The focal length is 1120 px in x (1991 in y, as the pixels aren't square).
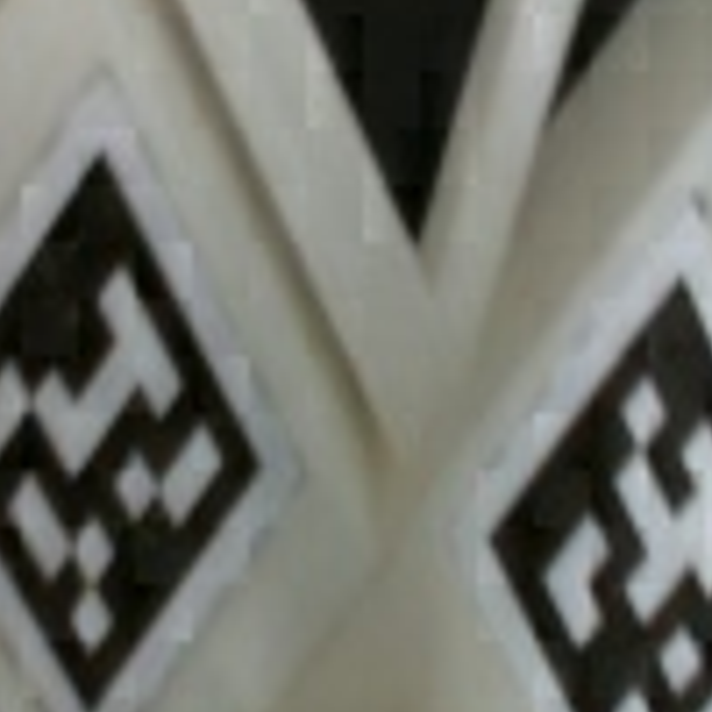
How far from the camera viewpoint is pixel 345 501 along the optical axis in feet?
0.314

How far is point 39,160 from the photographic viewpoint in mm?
89

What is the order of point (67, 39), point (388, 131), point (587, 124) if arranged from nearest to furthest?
1. point (67, 39)
2. point (587, 124)
3. point (388, 131)

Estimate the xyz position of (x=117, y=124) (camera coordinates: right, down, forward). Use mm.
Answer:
(-19, -10, 89)

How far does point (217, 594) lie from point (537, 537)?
2.8cm

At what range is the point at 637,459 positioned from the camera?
0.321 ft

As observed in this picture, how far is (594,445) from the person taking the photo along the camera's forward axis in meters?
0.098

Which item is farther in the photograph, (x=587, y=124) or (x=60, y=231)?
(x=587, y=124)

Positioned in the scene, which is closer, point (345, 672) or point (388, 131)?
point (345, 672)

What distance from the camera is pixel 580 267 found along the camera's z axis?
9.7cm

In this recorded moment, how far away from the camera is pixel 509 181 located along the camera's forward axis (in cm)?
10.4

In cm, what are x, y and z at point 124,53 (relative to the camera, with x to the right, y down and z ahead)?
(-1.8, -1.3, 8.8)

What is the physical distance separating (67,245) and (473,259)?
0.037 m

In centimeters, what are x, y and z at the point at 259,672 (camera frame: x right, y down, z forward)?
(-0.8, 1.6, 9.7)

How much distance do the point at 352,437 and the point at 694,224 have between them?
3.1 centimetres

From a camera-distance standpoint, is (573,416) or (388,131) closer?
(573,416)

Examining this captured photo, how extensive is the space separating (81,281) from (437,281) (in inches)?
1.26

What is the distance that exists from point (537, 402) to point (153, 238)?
33mm

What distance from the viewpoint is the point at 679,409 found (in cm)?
9.8

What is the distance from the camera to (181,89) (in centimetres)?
9.3

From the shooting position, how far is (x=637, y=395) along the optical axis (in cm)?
9.7

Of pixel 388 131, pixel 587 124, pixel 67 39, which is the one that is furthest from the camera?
pixel 388 131
